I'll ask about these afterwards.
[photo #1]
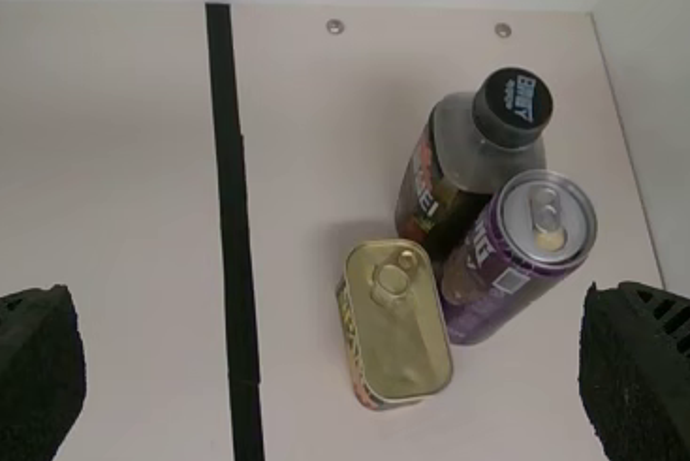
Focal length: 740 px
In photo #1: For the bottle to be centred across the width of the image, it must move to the left.
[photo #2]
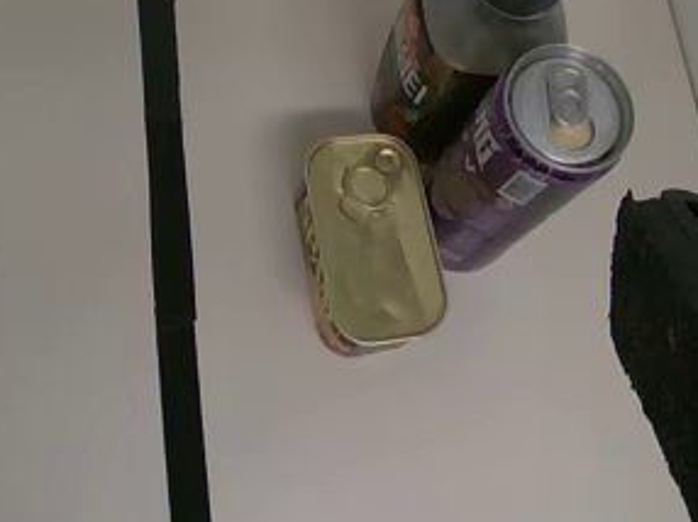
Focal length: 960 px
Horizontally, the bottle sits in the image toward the right.
